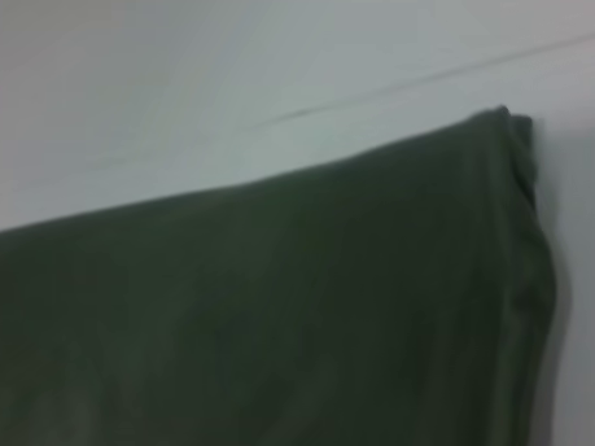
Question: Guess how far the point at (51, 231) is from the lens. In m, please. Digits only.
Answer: 0.49

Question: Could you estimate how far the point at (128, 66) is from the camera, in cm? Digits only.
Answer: 57

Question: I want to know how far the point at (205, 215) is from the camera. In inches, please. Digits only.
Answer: 16

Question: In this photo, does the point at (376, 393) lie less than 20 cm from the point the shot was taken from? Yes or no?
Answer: no

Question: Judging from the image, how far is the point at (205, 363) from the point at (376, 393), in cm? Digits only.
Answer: 9

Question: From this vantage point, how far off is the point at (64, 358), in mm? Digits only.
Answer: 406

